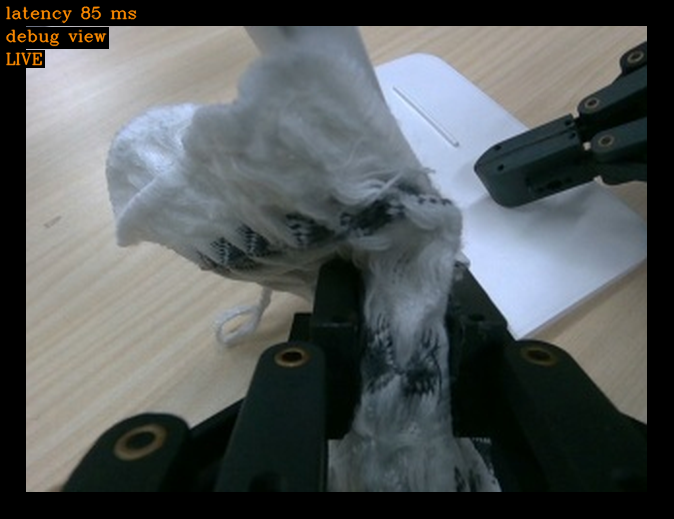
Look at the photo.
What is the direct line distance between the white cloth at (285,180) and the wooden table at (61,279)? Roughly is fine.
Just about 17cm.
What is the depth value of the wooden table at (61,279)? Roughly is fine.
Around 21cm.
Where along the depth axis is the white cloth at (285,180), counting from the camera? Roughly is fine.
9cm, roughly.
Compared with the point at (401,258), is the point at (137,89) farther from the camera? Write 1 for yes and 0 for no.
1
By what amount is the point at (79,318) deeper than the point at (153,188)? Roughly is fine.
Something like 10cm.
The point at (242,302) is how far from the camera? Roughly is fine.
I'd say 19cm.
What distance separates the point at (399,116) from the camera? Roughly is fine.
22cm or so.
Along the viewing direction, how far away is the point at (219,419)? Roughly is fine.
It's about 7cm away.
